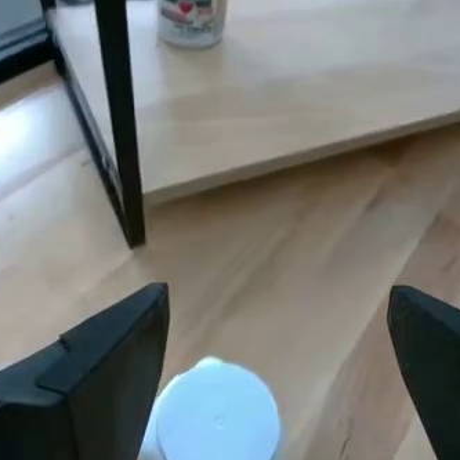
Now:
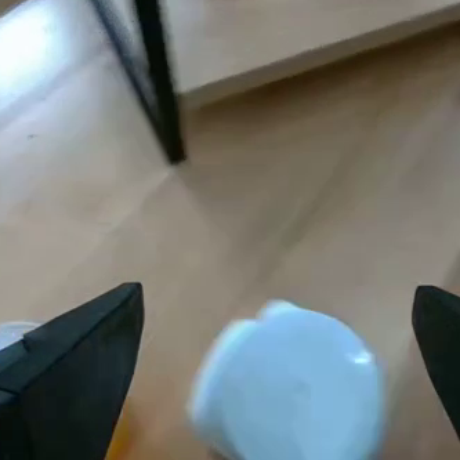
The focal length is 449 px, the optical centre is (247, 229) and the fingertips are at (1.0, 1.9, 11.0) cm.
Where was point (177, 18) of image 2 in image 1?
[143, 134]
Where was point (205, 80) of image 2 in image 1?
[165, 183]
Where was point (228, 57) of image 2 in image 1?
[186, 165]
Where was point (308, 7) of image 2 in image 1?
[252, 130]
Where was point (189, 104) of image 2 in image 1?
[151, 201]
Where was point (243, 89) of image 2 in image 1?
[196, 190]
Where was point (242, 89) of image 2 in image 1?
[195, 190]
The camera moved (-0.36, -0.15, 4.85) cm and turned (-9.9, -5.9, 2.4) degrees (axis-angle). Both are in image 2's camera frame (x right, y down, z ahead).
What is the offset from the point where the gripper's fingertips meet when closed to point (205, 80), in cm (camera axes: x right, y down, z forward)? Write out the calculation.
In image 1: (165, 183)
Lens distortion: small
Corrected for the turn = (165, 183) rotated by (9.9, 5.9, -2.4) degrees = (207, 106)
Parallax in y = 106 - 80 = 26 px
Pixels from centre = 106 - 229 = -123 px
Depth = (focal length * move down - pixels from centre * move ahead) / parallax = (449 * (-0.15) - (-123) * 4.85) / 26 = (-67.35 - (-596.55)) / 26 = 529.2 / 26 = 20.4 cm
Right of the camera = (x - centre x) * depth / focal length = (205 - 247) * 20.4 / 449 = -1.9 cm
Down from the camera = (y - centre y) * depth / focal length = (80 - 229) * 20.4 / 449 = -6.8 cm
From the fingertips = (right, down, depth) - fingertips = (-1.9, -6.8, 20.4) - (1.0, 1.9, 11.0) = (-2.9, -8.7, 9.4) cm
Between the fingers? no
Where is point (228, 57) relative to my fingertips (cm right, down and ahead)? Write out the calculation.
In image 1: (186, 165)
Lens distortion: small
Corrected for the turn = (186, 165) rotated by (9.9, 5.9, -2.4) degrees = (227, 86)
Parallax in y = 86 - 57 = 29 px
Pixels from centre = 86 - 229 = -143 px
Depth = (focal length * move down - pixels from centre * move ahead) / parallax = (449 * (-0.15) - (-143) * 4.85) / 29 = (-67.35 - (-693.55)) / 29 = 626.2 / 29 = 21.6 cm
Right of the camera = (x - centre x) * depth / focal length = (228 - 247) * 21.6 / 449 = -0.9 cm
Down from the camera = (y - centre y) * depth / focal length = (57 - 229) * 21.6 / 449 = -8.3 cm
From the fingertips = (right, down, depth) - fingertips = (-0.9, -8.3, 21.6) - (1.0, 1.9, 11.0) = (-1.9, -10.2, 10.6) cm
Between the fingers? no
